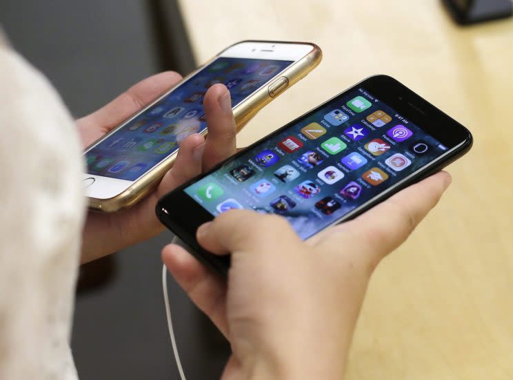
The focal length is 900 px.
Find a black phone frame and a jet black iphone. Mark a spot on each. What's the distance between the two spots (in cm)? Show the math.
Black phone frame: at (384, 91), depth ≈ 45.4 cm
Jet black iphone: at (325, 164), depth ≈ 42.5 cm
Offset in the image plane ≈ 4.9 cm
Depth offset = 45.4 - 42.5 = 2.9 cm
Total distance = √(offset in the image plane² + depth offset²) = √(4.9² + 2.9²) = 5.7 cm
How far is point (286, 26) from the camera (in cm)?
59.0
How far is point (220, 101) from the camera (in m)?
0.45
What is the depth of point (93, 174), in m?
0.48
